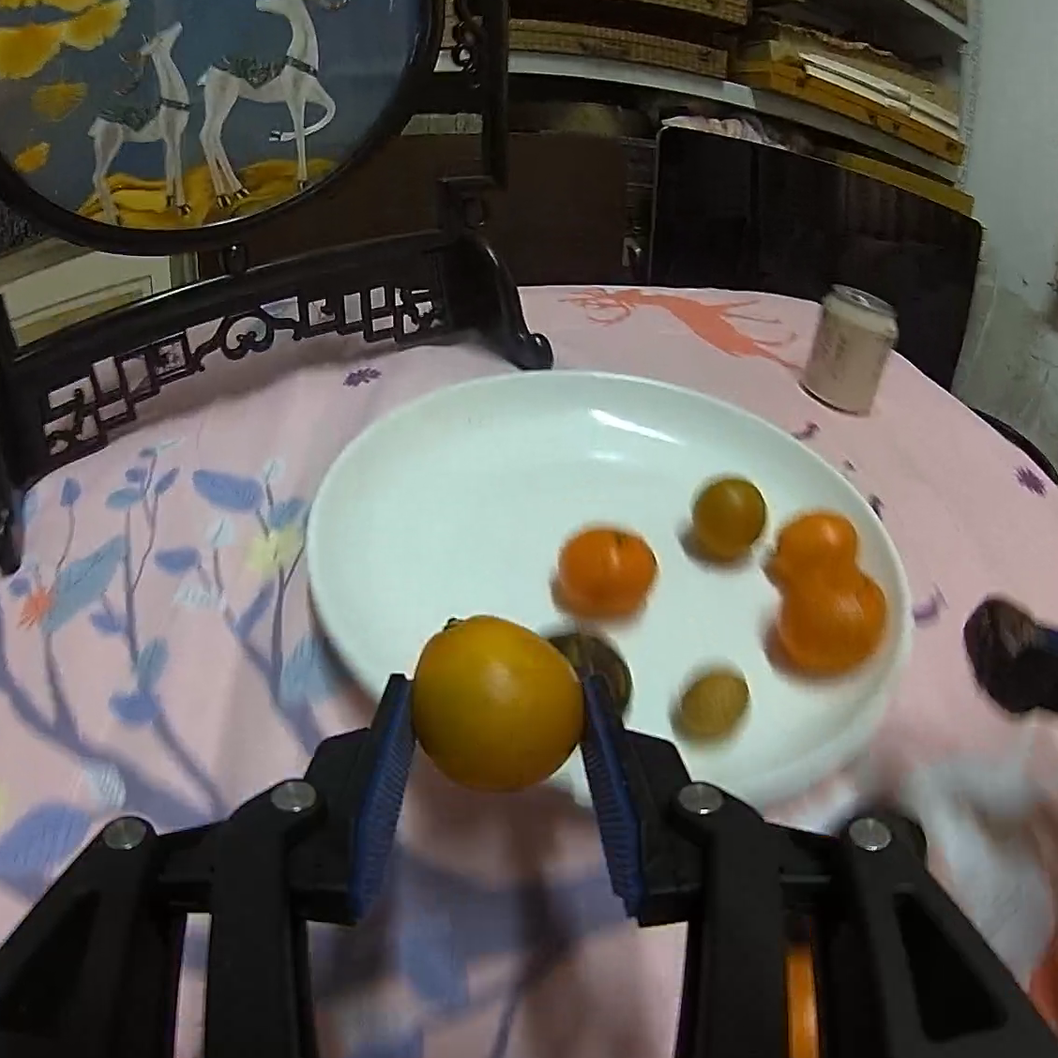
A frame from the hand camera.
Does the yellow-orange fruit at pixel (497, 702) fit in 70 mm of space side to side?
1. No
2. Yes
2
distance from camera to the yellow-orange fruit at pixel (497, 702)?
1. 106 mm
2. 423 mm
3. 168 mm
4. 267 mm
1
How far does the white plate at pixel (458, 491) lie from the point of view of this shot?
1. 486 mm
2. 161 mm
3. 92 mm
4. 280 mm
4
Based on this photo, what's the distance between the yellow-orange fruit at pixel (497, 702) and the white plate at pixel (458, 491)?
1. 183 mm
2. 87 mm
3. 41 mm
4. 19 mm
1
